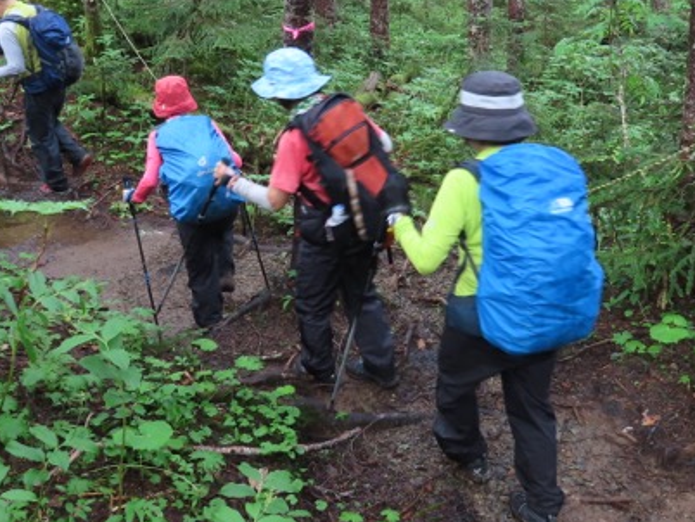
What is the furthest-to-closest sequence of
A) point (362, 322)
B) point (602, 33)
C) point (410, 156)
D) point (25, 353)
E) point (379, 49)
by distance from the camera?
point (379, 49) > point (410, 156) > point (602, 33) > point (362, 322) > point (25, 353)

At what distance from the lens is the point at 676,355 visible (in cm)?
508

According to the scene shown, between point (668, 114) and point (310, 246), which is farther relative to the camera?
point (668, 114)

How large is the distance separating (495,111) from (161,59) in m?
7.52

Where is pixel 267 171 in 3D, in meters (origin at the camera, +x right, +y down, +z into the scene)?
(-1.01, -1.14, 8.59)

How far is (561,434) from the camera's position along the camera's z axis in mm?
4729

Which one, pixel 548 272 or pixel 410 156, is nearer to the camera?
pixel 548 272

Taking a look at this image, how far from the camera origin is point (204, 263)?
225 inches

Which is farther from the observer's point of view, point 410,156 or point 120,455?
point 410,156

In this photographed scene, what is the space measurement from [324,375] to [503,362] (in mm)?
1871

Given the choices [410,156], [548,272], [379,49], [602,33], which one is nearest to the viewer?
[548,272]

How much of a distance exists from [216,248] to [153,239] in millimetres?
2434

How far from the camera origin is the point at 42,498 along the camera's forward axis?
3327 millimetres

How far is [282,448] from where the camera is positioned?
4.19 m

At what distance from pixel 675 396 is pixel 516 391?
167 cm

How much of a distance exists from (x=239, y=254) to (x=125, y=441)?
4.12m

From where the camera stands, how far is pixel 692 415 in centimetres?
461

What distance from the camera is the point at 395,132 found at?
8.80 m

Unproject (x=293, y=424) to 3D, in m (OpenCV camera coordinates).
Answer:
(-0.36, 1.08, 4.69)

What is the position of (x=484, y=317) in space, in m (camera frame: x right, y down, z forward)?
(0.70, 0.28, 3.47)

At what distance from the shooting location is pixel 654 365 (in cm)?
507

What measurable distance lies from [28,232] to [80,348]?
3.14m

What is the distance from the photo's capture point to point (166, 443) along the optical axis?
3.53 metres
